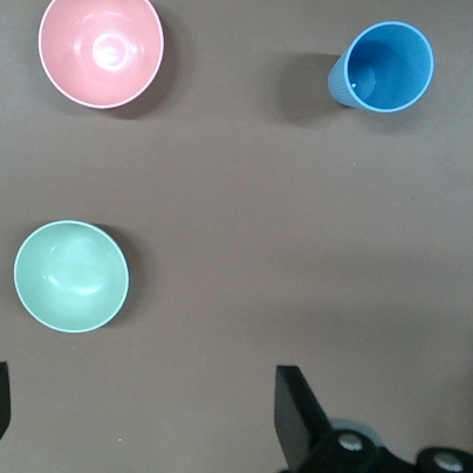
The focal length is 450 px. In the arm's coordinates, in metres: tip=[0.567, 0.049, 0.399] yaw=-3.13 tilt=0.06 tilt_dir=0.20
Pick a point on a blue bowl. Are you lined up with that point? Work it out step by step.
Blue bowl: pixel (70, 266)
Going straight down, the gripper lands at: (183, 216)
Offset right in the image ≈ -0.144 m
Offset up in the image ≈ -0.063 m
Image right, in the arm's axes = (cos(yaw), sin(yaw)) = (cos(-3.13), sin(-3.13)) = (-1.000, -0.012)
Image up, in the arm's axes = (-sin(yaw), cos(yaw)) = (0.012, -1.000)
Move = offset right × image right + offset up × image up = -0.144 × (-1.000, -0.012) + (-0.063) × (0.012, -1.000) = (0.143, 0.065) m
New position = tip + move = (0.567, 0.049) + (0.143, 0.065) = (0.710, 0.114) m
Distance to move = √(0.143² + 0.065²) = 0.157 m
Lined up (within 0.02 m)? 0.157 ≥ 0.02, so no
